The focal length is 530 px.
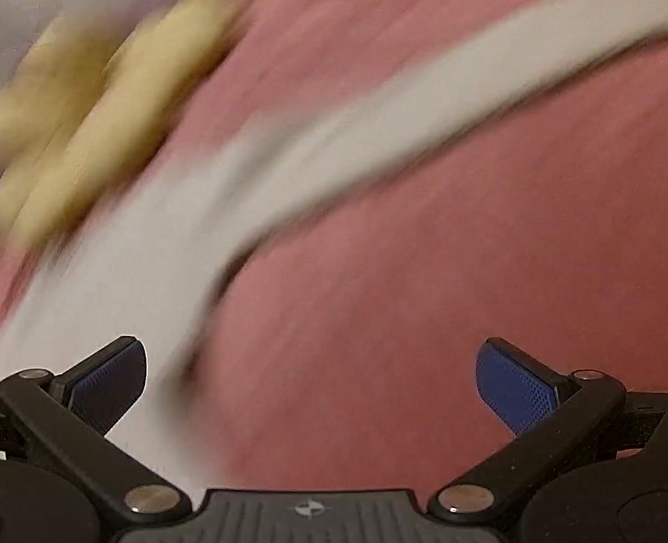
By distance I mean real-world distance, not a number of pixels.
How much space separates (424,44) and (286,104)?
0.147 meters

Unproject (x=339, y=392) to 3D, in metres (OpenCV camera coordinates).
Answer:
(0.003, 0.059, 0.256)

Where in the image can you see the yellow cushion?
(83, 137)

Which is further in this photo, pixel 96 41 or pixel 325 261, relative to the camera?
pixel 96 41

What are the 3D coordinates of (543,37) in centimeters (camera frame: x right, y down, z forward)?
(16.1, -17.2, 35.2)

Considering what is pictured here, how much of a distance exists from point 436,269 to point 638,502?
0.220m

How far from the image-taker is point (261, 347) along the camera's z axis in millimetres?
307

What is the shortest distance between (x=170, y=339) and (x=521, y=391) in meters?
0.294

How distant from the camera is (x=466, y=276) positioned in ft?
0.845

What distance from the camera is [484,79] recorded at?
1.161ft

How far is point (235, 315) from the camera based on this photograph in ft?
1.126

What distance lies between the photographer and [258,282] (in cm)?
35.1

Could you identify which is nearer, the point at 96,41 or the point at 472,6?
the point at 472,6

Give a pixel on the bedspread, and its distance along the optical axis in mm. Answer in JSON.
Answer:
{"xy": [553, 292], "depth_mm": 226}

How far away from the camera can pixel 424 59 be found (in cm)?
41.9

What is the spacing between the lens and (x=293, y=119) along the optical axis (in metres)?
0.468

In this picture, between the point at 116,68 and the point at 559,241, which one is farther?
the point at 116,68

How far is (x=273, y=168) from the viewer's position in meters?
0.429

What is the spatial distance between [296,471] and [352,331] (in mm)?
77
